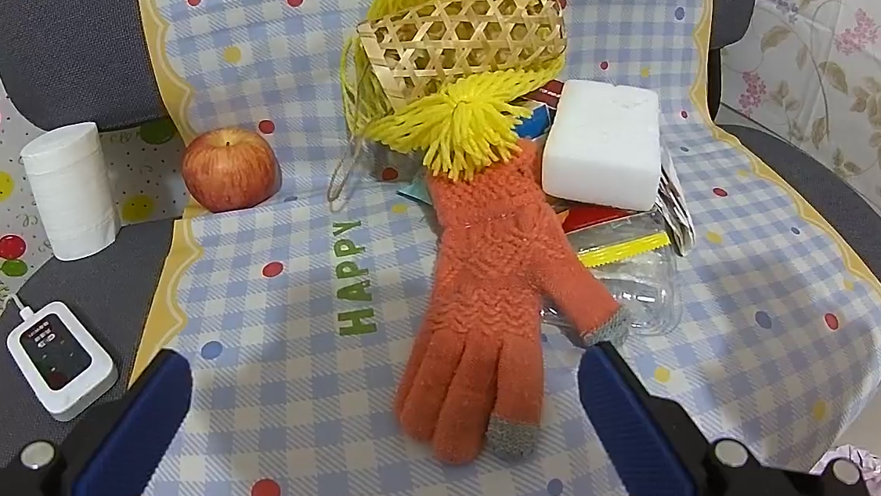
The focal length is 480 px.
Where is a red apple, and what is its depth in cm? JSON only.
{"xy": [230, 171], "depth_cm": 37.9}
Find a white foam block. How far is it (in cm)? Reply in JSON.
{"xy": [601, 157], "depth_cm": 24.7}
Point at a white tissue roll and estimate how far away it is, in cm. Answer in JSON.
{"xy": [65, 168], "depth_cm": 33.2}
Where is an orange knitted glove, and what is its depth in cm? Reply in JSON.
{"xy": [470, 390], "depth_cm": 22.1}
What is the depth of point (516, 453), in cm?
20.3
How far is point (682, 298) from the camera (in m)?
0.273
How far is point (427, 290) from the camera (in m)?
0.300
